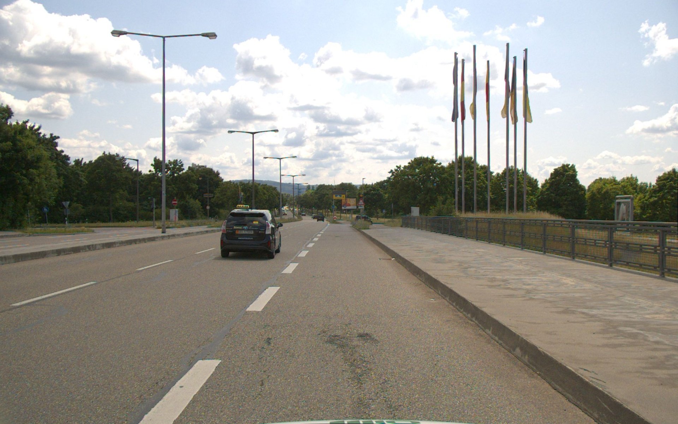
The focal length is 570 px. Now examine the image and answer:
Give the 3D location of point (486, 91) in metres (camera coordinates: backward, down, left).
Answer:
(-73.07, -14.32, -18.16)

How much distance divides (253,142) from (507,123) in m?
28.8

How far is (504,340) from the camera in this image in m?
6.90

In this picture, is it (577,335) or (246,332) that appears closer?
(577,335)

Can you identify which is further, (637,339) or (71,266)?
(71,266)

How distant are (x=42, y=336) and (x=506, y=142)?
63125 mm

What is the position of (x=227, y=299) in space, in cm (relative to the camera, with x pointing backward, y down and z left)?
(-953, 145, 196)

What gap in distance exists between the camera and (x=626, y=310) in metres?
7.51

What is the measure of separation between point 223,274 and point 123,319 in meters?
5.70

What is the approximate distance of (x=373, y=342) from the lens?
6646mm

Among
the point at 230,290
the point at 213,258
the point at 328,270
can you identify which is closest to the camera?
the point at 230,290

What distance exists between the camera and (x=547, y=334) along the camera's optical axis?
242 inches

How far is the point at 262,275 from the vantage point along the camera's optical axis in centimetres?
1337

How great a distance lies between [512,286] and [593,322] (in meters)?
3.15

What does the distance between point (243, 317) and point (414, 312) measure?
2.55m

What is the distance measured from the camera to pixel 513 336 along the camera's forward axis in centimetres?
667

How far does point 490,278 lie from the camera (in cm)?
1112

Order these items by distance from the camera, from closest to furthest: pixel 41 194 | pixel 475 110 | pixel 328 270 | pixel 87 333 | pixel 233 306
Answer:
pixel 87 333 < pixel 233 306 < pixel 328 270 < pixel 41 194 < pixel 475 110

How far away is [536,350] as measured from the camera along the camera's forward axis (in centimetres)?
593

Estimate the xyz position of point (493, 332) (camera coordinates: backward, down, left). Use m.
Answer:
(-7.23, 1.49, -1.89)

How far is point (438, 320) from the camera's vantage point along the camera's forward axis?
26.3 ft

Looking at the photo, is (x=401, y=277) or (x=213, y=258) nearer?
(x=401, y=277)

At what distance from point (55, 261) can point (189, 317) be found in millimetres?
9369
